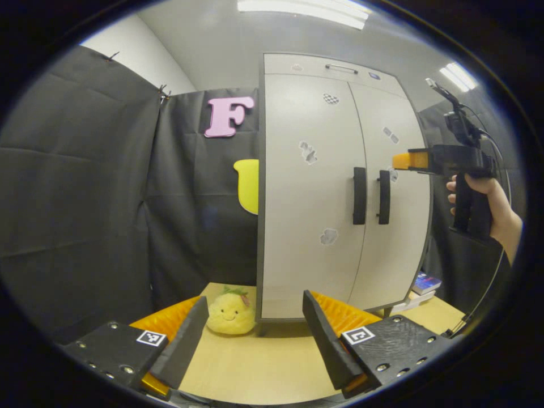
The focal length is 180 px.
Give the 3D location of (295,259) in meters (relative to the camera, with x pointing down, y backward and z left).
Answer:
(0.157, -0.436, -0.062)

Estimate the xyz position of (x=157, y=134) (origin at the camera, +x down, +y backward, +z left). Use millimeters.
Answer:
(-481, -852, 667)

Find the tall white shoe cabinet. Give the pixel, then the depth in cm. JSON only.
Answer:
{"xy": [311, 186], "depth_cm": 42.4}

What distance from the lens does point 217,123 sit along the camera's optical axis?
3.084 ft

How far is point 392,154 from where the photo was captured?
0.424 m

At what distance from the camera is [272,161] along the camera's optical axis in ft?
1.376

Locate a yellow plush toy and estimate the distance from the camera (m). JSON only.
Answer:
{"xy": [230, 316], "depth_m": 0.486}

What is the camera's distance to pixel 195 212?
90.2cm

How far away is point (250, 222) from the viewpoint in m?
0.926

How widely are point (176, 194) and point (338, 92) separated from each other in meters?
0.911

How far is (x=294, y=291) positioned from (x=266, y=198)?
297mm

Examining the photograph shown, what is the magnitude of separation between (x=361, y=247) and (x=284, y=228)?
8.68 inches

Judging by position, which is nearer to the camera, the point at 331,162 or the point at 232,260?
the point at 331,162

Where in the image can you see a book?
(423, 281)

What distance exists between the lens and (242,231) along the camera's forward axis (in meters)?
0.926

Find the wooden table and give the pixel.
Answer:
[254,369]

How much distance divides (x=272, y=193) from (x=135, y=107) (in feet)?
3.304

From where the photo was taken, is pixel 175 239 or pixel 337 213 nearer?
pixel 337 213

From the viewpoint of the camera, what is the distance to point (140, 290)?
67.8 centimetres

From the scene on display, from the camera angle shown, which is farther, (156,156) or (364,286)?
(156,156)

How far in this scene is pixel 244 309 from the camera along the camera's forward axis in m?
0.520
